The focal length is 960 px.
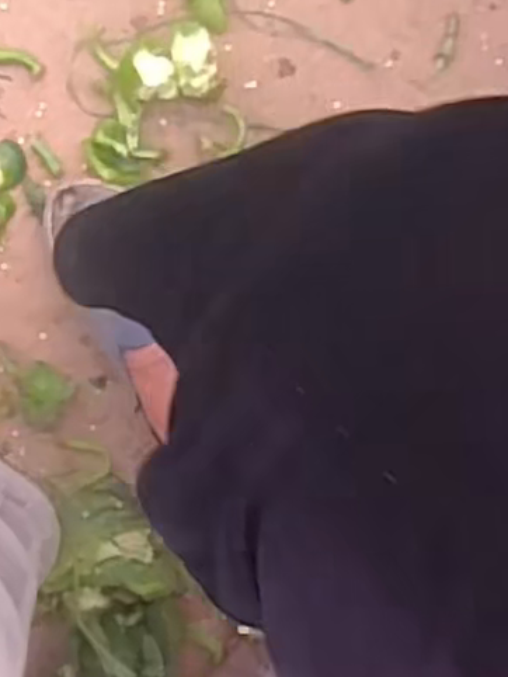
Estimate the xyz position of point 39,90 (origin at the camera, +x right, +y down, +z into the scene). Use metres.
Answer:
(-0.140, -0.161, 0.606)

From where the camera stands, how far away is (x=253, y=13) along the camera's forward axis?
0.64m

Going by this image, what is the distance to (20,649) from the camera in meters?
0.40

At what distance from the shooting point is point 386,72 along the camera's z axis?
2.157 ft

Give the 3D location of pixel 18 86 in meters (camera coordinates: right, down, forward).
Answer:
(-0.152, -0.163, 0.601)

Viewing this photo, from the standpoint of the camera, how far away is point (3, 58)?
0.59 m

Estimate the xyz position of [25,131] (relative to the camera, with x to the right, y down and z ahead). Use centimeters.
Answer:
(-14.8, -13.4, 60.4)

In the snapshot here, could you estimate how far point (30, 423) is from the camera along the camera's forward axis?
0.62 m

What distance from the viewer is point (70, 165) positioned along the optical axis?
610mm

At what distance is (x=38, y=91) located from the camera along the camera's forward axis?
1.989 feet

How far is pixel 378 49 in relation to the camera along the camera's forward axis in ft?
2.15

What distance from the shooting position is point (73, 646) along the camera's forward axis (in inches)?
24.39
